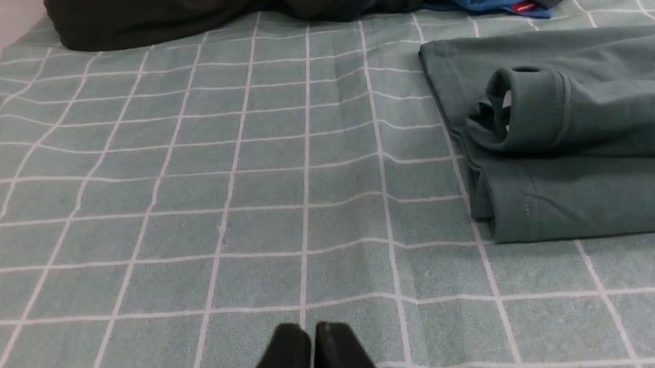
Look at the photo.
- In terms of depth, which comes first from the camera: the surface at (506, 44) or the surface at (466, 312)?
- The surface at (466, 312)
- In terms of depth, which comes first from the camera: the surface at (132, 244) or the surface at (615, 31)?
- The surface at (132, 244)
- In terms of depth, which comes first from the camera: the surface at (131, 56) or the surface at (152, 123)?
- The surface at (152, 123)
- How long would a straight line from the surface at (132, 244) to the surface at (506, 44) be?
- 31.9 centimetres
